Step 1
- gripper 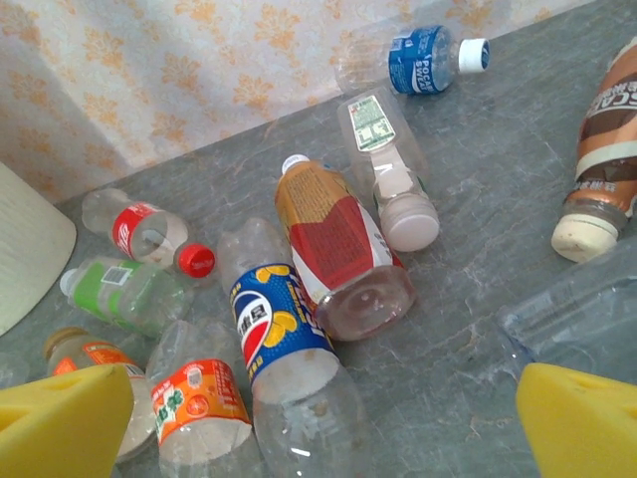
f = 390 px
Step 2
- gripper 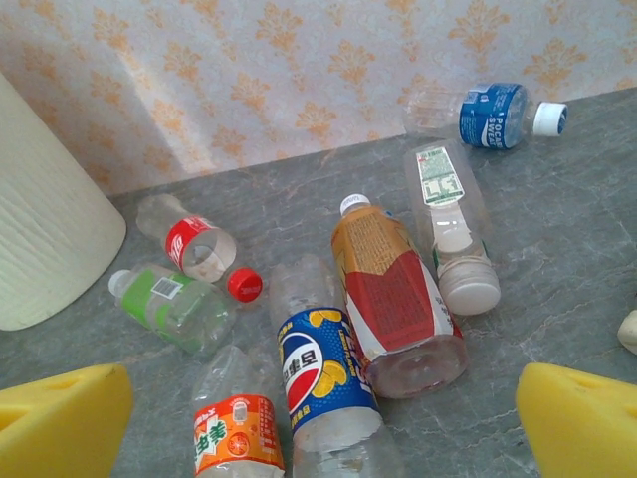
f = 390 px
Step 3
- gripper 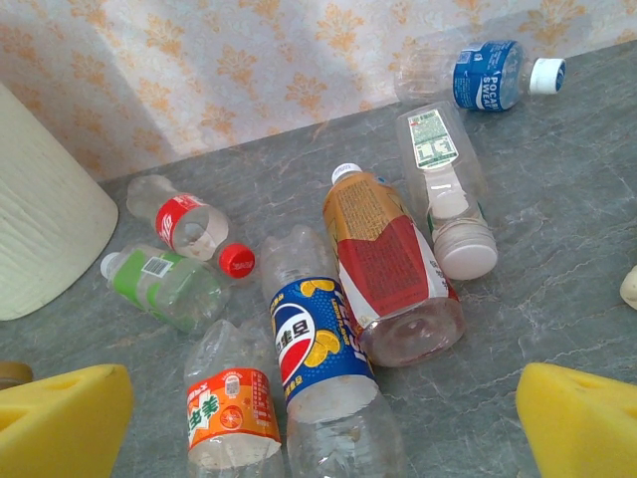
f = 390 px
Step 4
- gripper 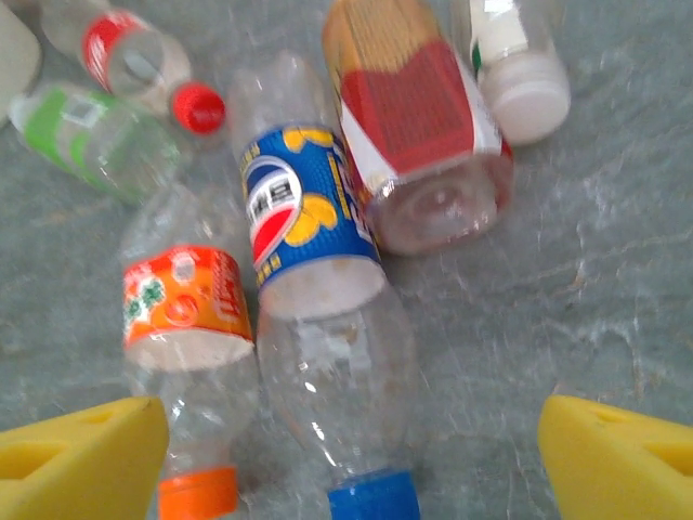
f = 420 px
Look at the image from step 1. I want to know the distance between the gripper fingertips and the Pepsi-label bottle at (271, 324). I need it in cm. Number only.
15.4
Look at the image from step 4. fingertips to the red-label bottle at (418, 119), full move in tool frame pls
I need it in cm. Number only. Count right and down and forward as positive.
[+2.7, -4.7, +11.1]
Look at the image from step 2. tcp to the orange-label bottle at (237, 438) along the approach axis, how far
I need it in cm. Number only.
9.0
